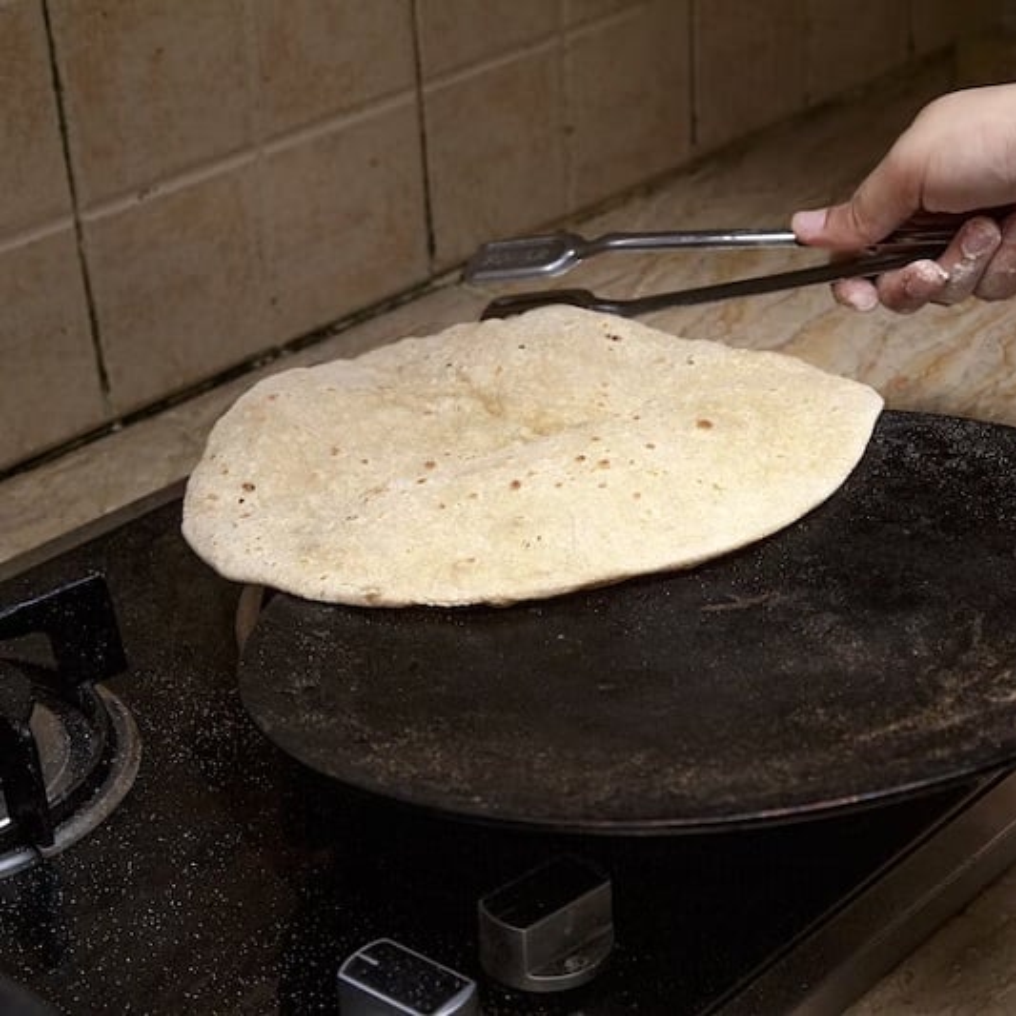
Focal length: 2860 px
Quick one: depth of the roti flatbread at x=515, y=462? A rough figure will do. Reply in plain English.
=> The roti flatbread at x=515, y=462 appears at a camera distance of 0.92 m.
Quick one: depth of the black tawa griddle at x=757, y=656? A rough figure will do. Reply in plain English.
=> The black tawa griddle at x=757, y=656 appears at a camera distance of 0.85 m.
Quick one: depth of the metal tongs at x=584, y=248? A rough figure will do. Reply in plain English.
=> The metal tongs at x=584, y=248 appears at a camera distance of 1.02 m.
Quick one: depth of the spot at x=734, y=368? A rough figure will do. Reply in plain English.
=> The spot at x=734, y=368 appears at a camera distance of 0.97 m.
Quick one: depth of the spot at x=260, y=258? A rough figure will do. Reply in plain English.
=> The spot at x=260, y=258 appears at a camera distance of 1.13 m.
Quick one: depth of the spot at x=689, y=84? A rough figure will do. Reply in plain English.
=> The spot at x=689, y=84 appears at a camera distance of 1.31 m.
